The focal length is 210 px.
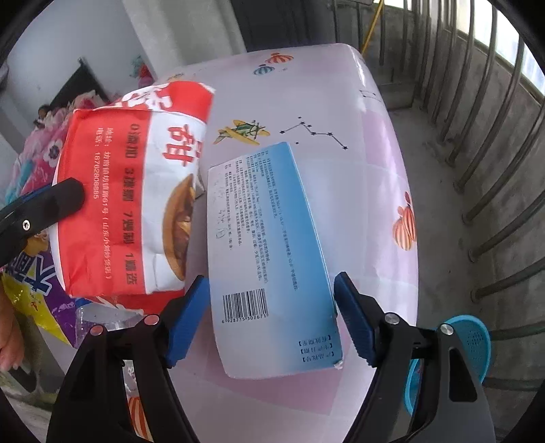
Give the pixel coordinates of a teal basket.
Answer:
[473,337]

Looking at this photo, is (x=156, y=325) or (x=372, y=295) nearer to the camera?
(x=156, y=325)

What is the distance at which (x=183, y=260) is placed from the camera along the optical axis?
117 mm

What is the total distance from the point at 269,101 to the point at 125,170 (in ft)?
0.770

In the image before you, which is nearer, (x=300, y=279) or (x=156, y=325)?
(x=156, y=325)

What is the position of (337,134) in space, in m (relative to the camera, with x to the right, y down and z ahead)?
(0.072, -0.097, 0.201)

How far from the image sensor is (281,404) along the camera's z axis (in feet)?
0.342

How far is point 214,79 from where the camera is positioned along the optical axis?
0.353 meters

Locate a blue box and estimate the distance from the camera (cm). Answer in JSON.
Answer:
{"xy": [269, 245], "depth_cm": 12.6}

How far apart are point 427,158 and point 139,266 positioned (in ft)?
3.421

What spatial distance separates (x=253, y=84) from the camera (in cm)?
29.7

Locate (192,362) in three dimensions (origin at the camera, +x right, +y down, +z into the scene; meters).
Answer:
(-0.060, 0.106, 0.128)

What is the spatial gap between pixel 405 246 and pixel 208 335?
0.542 ft

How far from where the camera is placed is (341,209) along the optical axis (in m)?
0.161

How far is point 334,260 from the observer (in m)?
0.145

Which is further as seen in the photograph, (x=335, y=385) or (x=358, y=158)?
(x=358, y=158)

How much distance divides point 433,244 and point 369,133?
23.90 inches

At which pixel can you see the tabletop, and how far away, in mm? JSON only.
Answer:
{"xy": [382, 191], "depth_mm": 161}

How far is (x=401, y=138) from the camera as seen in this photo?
786 millimetres

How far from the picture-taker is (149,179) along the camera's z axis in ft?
0.321
